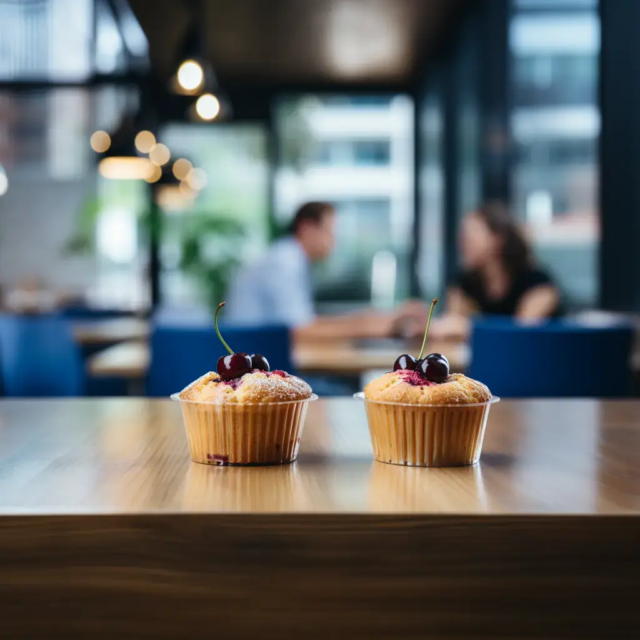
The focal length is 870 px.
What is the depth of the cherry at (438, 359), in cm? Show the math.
Edge pixels: (425, 356), (449, 363)
True size ≈ 2.8 cm
Size in the image = √((449 - 425)² + (363 - 356)²) = 25 px
Distance = focal length · true size / size in the image = 870 · 2.8 / 25 = 97.4 cm
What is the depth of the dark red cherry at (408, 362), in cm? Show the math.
Edge pixels: (394, 362), (419, 362)
True size ≈ 2.9 cm
Size in the image = 419 - 394 = 25 px
Distance = focal length · true size / size in the image = 870 · 2.9 / 25 = 100.9 cm
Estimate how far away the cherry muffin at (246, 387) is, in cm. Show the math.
Edge pixels: (223, 301), (223, 466)
True size ≈ 18.1 cm
Size in the image = 466 - 301 = 165 px
Distance = focal length · true size / size in the image = 870 · 18.1 / 165 = 95.4 cm
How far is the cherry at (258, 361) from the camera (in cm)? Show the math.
Edge pixels: (251, 363), (268, 363)
True size ≈ 2.1 cm
Size in the image = 268 - 251 = 17 px
Distance = focal length · true size / size in the image = 870 · 2.1 / 17 = 107.5 cm
